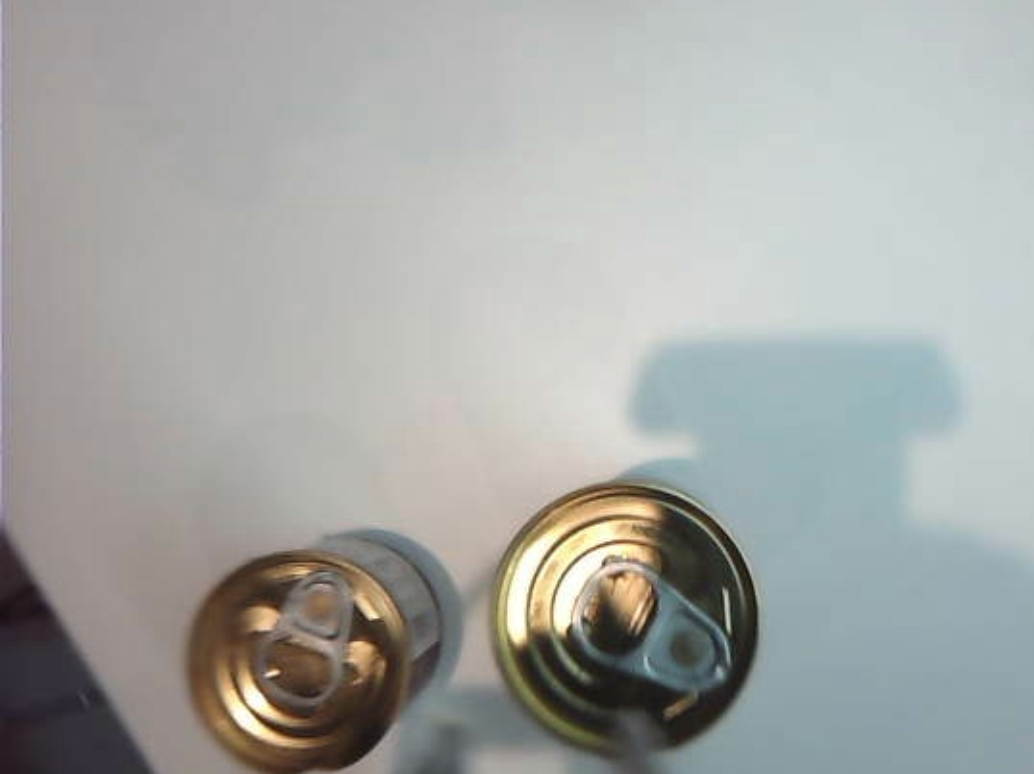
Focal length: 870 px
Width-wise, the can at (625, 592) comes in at 0.052 m.
